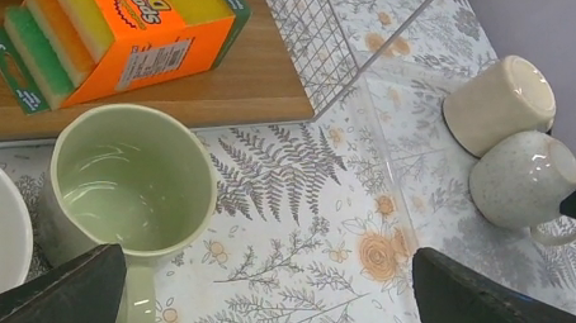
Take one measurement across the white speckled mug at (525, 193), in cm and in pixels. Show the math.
Real span: about 9.6 cm
Opposite edges: (523, 132), (527, 227)
Span in the image = sqrt((527 - 523)^2 + (227 - 132)^2) = 95 px
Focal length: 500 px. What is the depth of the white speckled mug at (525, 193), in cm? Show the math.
Distance from the camera = focal length * real span / span in the image = 500 * 9.6 / 95 = 50.5 cm
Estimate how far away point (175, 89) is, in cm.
38.6
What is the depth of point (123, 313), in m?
0.242
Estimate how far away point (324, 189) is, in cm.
43.8
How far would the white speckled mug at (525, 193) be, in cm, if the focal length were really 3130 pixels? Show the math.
Distance from the camera = focal length * real span / span in the image = 3130 * 9.6 / 95 = 316.3 cm
